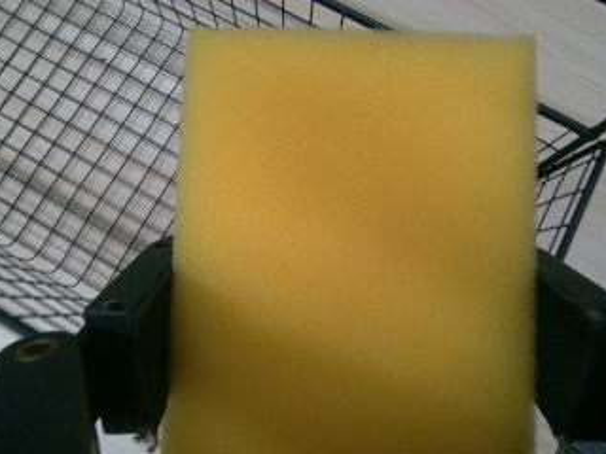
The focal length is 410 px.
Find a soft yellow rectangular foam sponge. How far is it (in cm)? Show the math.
Pixel: (353, 314)
Opposite edges: (174, 241), (532, 244)
Span in the image = √((532 - 174)² + (244 - 241)²) = 358 px
Actual span ≈ 6.6 cm
Distance = focal length · actual span / span in the image = 410 · 6.6 / 358 = 7.6 cm
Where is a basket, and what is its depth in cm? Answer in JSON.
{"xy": [40, 80], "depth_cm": 22.4}
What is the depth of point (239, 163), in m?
0.075
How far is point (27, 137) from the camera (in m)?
0.218
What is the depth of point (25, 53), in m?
0.227
